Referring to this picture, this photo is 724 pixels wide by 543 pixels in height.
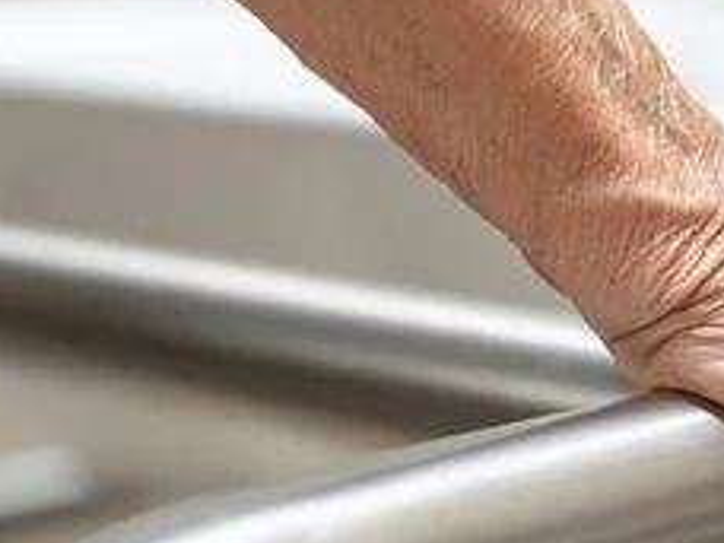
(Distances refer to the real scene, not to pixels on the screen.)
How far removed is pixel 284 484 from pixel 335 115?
412 millimetres

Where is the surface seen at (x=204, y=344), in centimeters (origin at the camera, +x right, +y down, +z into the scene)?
(-4, 2, 52)

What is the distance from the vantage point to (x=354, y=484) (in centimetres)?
33

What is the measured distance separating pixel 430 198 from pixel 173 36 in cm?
38

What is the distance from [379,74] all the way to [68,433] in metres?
0.61

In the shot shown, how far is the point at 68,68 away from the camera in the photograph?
869 mm

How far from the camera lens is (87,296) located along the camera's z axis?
0.55 m

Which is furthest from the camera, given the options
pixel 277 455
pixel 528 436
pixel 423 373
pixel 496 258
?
pixel 277 455

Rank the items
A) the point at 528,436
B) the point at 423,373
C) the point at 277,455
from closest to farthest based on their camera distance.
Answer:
1. the point at 528,436
2. the point at 423,373
3. the point at 277,455

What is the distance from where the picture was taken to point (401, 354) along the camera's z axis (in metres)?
0.48

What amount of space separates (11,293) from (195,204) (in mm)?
230

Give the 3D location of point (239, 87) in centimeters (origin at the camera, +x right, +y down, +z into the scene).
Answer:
(-4, -6, 79)

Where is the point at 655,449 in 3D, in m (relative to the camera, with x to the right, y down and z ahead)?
(0.05, 0.03, 0.36)

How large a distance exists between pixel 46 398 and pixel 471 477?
647 millimetres

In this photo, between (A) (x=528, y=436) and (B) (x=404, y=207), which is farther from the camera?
(B) (x=404, y=207)

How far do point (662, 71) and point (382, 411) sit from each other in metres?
0.12

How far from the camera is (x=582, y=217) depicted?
1.32 feet

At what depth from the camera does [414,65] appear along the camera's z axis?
38cm

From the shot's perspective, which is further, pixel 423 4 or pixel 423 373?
pixel 423 373

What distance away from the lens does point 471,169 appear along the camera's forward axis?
1.31 feet

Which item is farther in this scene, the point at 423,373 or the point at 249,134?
the point at 249,134

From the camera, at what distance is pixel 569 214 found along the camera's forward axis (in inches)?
15.9

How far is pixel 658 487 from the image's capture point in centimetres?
36
